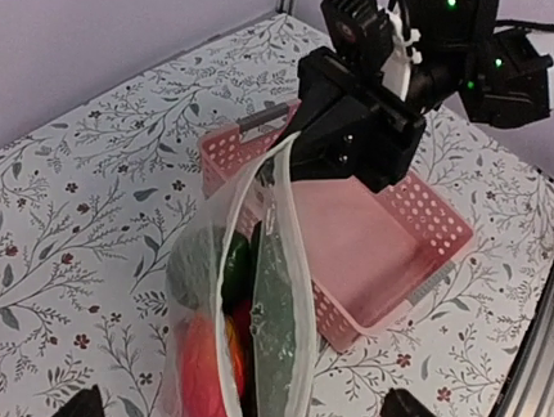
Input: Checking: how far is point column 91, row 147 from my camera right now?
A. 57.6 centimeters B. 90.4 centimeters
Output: A
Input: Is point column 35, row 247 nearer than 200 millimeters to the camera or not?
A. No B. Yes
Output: A
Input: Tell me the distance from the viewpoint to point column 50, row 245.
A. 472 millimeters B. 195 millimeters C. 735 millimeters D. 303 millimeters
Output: A
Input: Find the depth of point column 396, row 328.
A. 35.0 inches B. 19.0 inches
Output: B
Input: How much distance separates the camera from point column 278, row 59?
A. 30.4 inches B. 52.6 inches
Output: A
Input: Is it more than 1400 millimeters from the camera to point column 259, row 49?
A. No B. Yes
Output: A
